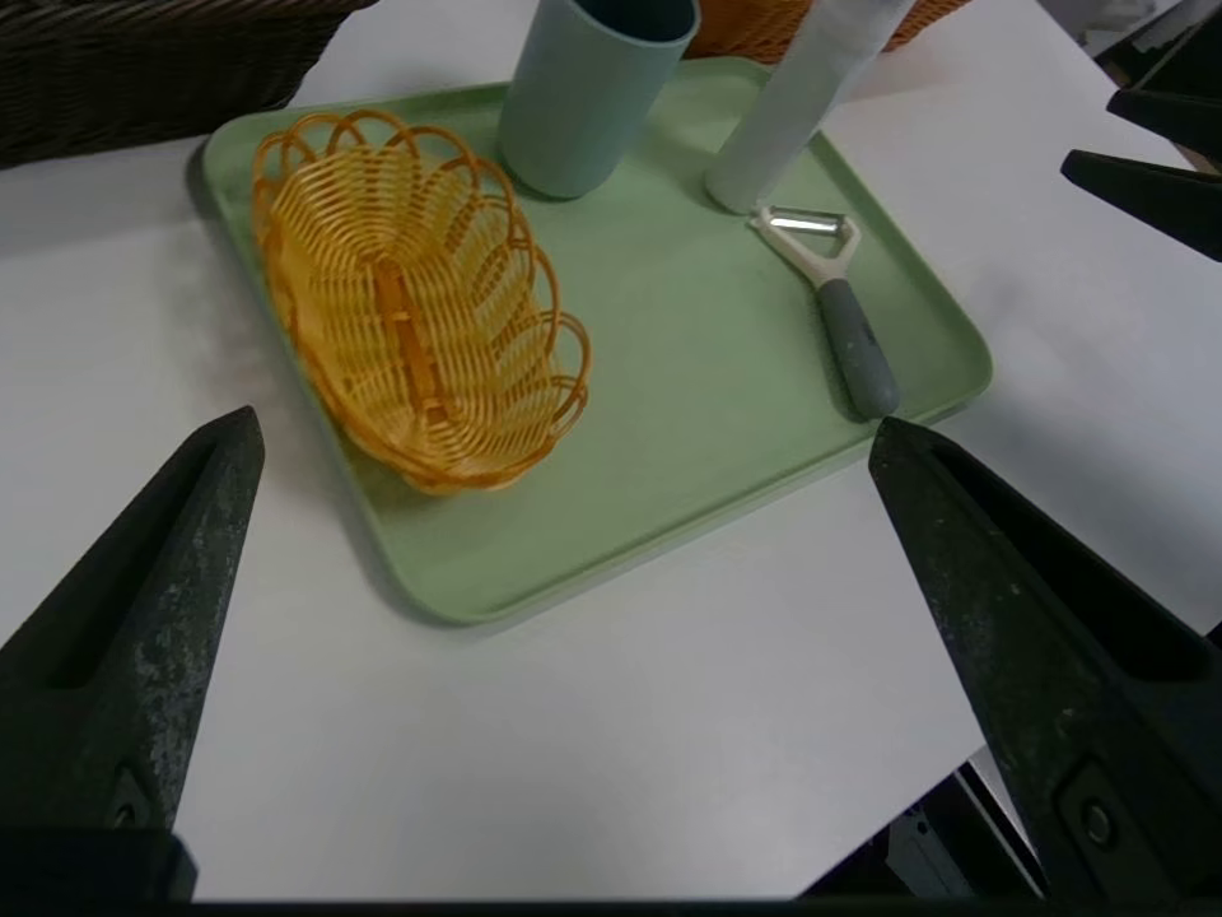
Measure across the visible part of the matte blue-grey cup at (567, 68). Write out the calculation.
Real size ≈ 6.5 cm
Edge pixels: (525, 44), (645, 112)
Size in pixels = √((645 - 525)² + (112 - 44)²) = 138 px
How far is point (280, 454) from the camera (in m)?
0.330
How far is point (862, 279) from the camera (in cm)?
48.0
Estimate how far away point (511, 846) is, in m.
0.288
